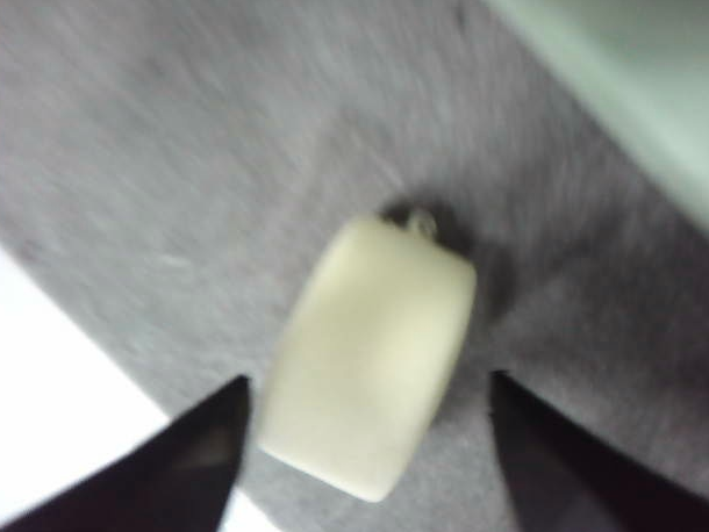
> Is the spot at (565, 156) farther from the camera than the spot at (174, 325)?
No
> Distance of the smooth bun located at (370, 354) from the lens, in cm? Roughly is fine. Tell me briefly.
Approximately 10 centimeters.
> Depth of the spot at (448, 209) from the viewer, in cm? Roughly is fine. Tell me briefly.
About 13 centimeters.
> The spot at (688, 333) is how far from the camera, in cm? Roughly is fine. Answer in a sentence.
It's about 12 centimeters away.
